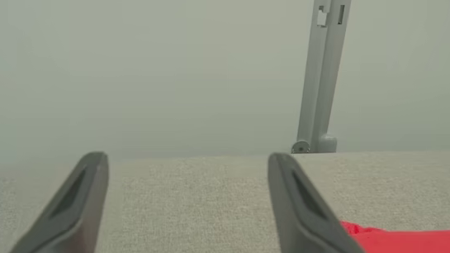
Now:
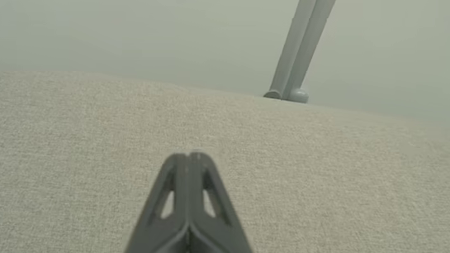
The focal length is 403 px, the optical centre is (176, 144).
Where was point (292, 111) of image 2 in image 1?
[321, 164]
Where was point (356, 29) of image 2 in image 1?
[369, 67]
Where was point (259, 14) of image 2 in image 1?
[271, 72]
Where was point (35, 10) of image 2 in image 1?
[63, 107]
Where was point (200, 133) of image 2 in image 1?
[234, 205]
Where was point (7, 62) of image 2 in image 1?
[45, 157]
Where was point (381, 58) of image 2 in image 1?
[401, 90]
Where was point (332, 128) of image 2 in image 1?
[364, 176]
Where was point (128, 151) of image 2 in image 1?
[168, 237]
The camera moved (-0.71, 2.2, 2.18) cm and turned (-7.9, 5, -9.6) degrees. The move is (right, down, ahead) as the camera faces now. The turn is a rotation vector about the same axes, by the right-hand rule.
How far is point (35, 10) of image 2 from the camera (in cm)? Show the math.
Match in image 1: (63, 107)
Lens distortion: small
With the camera's turn undone = (63, 107) rotated by (7.9, -5, 9.6) degrees = (34, 26)
Disparity in y = 26 - 10 = 16 px
Pixels from centre = 26 - 144 = -118 px
Depth = (focal length × move down - pixels from centre × move ahead) / disparity = (403 × 2.2 - (-118) × 2.18) / 16 = (886.6 - (-257.24)) / 16 = 1143.84 / 16 = 71.5 cm
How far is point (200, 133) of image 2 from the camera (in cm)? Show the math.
Match in image 1: (234, 205)
Lens distortion: small
With the camera's turn undone = (234, 205) rotated by (7.9, -5, 9.6) degrees = (192, 155)
Disparity in y = 155 - 133 = 22 px
Pixels from centre = 155 - 144 = 11 px
Depth = (focal length × move down - pixels from centre × move ahead) / disparity = (403 × 2.2 - 11 × 2.18) / 22 = (886.6 - 23.98) / 22 = 862.62 / 22 = 39.2 cm
